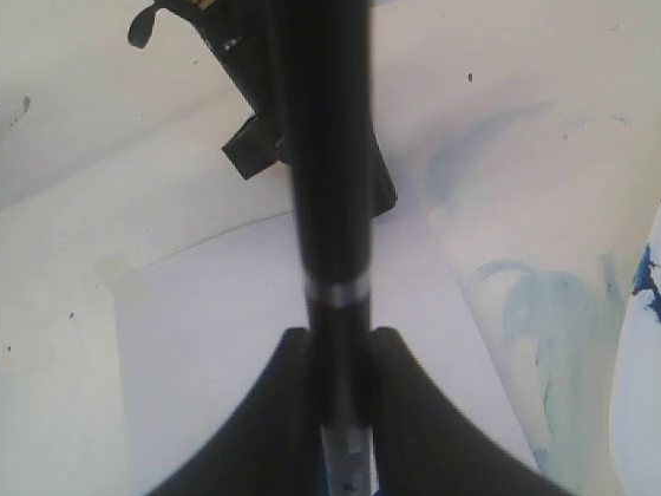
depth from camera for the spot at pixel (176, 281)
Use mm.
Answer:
Approximately 381 mm
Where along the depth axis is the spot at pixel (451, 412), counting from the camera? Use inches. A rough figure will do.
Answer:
Approximately 3 in
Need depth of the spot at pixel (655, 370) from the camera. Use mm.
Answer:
Approximately 287 mm
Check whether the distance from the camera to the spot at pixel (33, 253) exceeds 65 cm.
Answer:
No
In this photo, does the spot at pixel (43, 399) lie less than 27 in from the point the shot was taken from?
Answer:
Yes
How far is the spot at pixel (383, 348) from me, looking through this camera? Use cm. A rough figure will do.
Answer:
Approximately 11 cm
